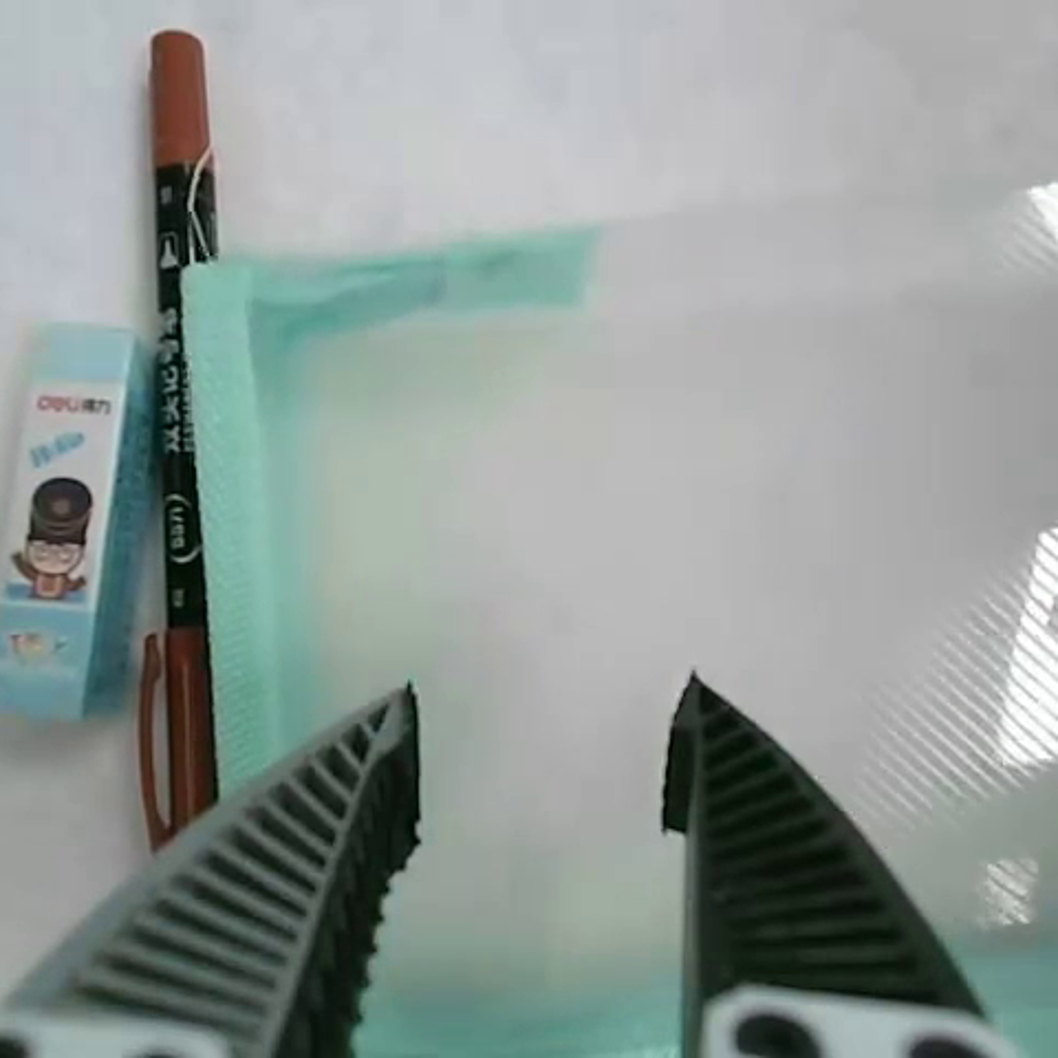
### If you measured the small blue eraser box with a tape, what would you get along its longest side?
6.3 centimetres

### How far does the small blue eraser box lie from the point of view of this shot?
15.7 centimetres

